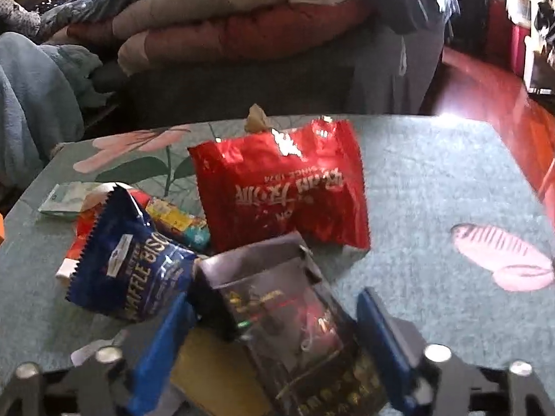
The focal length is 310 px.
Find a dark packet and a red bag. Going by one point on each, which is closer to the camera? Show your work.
Dark packet: at (266, 293), depth ~ 11.2 cm
Red bag: at (272, 183), depth ~ 16.8 cm
Depths: 11.2 < 16.8
Answer: dark packet
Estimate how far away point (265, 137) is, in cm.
18.5
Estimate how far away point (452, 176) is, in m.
0.215
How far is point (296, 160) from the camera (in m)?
0.174
